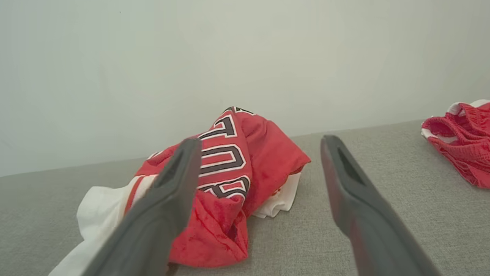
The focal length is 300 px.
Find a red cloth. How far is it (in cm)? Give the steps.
Location: (251, 156)
Edges: (178, 263), (271, 122)
Span in pixels = √((271 − 178)² + (263 − 122)²) = 169 px
Actual span ≈ 15.7 cm
Depth = focal length × actual span / span in pixels = 300 × 15.7 / 169 = 27.9 cm
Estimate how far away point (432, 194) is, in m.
0.30
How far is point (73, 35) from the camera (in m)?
0.61
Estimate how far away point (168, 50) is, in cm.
60.6
